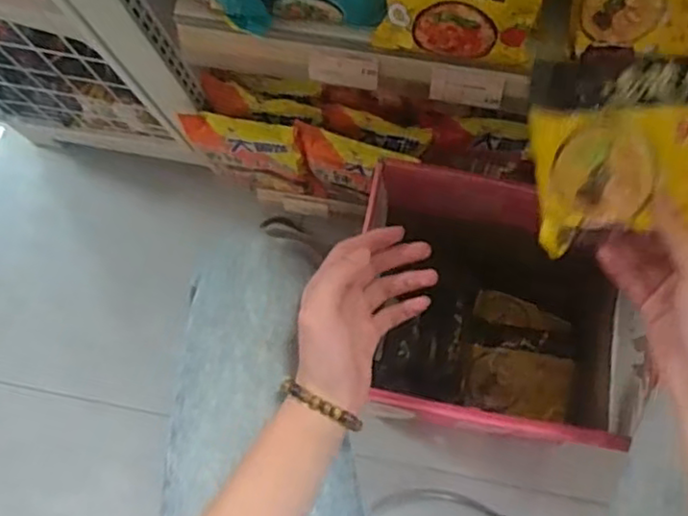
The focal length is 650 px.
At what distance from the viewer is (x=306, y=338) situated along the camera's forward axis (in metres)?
0.450

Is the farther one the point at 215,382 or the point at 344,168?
the point at 344,168

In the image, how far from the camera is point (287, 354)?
501 mm

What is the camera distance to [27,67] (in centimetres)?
87.1

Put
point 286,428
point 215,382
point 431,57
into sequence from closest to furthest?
point 286,428 < point 215,382 < point 431,57

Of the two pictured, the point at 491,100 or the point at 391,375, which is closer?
the point at 491,100

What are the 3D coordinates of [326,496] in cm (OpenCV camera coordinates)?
(-1.0, 17.4, 50.5)

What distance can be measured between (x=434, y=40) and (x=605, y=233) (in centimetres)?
23.2

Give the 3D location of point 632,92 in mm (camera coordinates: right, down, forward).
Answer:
(192, -109, 409)

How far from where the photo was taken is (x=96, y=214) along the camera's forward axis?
1219mm

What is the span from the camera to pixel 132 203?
121.3 centimetres

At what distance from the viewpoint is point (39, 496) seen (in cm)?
120.7

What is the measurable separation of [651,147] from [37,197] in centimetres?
105.6

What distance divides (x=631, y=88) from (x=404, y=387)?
0.535 m

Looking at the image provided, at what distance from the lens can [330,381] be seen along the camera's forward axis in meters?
0.452

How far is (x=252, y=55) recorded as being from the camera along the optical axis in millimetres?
739

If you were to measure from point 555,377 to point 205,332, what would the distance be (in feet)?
1.749

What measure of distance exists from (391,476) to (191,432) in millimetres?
541

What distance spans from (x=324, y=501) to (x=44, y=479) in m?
0.882

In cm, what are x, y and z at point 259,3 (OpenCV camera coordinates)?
(-7.6, -23.4, 59.1)

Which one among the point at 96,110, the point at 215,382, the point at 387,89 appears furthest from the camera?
the point at 96,110

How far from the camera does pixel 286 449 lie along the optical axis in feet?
1.472

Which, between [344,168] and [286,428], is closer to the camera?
[286,428]
